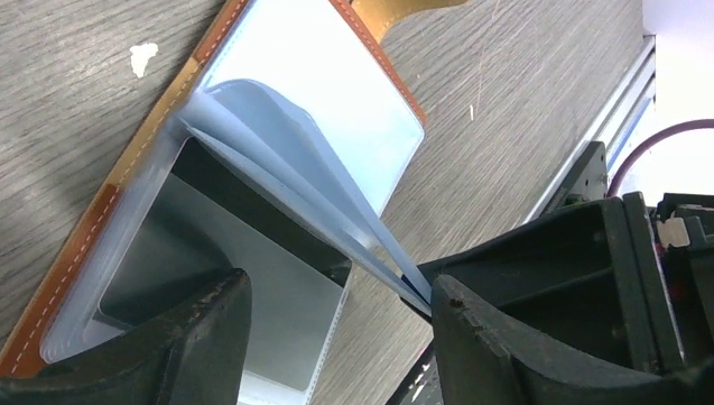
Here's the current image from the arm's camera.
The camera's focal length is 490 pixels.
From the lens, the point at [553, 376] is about 7 cm away.
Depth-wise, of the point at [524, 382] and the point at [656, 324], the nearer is the point at [524, 382].
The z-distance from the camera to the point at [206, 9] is 15 cm.
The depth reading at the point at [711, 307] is 12 cm.
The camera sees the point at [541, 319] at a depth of 14 cm.
